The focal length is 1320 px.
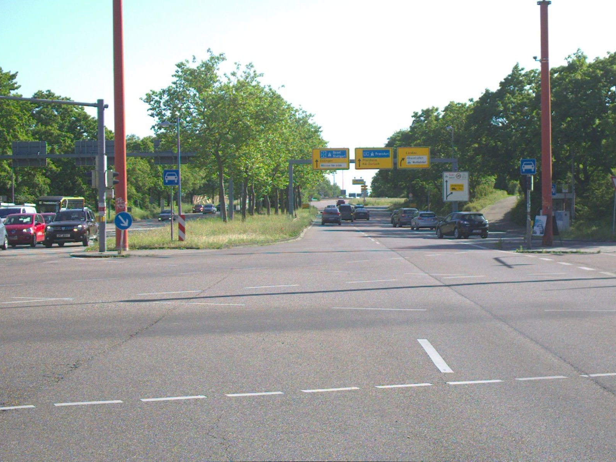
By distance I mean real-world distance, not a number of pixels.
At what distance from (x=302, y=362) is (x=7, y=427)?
4523mm

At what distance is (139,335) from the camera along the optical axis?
16103 mm

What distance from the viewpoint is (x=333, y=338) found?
15670 millimetres

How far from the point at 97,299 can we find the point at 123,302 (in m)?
0.97

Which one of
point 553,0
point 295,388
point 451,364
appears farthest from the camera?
point 553,0

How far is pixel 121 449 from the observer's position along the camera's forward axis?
28.9 ft

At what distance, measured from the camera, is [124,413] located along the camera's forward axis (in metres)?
10.2

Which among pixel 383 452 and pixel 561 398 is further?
pixel 561 398

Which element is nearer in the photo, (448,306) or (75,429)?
(75,429)

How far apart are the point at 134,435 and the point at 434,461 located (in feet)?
7.25

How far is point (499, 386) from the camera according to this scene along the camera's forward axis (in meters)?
11.8

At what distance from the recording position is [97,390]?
11398 millimetres

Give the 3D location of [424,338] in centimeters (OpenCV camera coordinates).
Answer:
(138, 127, 1570)

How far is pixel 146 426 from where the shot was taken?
9.67 metres

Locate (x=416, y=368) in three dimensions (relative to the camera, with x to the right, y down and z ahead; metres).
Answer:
(1.07, 1.34, 12.98)

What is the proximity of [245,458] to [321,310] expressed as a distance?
11510 mm

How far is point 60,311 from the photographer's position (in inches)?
770

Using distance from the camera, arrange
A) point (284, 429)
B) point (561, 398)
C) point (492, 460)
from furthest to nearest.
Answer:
point (561, 398) > point (284, 429) > point (492, 460)

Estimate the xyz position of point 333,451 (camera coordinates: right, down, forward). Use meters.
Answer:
(0.17, 1.43, 8.59)

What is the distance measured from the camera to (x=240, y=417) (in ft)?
32.8

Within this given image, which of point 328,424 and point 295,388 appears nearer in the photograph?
point 328,424

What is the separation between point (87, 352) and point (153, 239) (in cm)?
3562

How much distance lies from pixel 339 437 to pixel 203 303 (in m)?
12.2
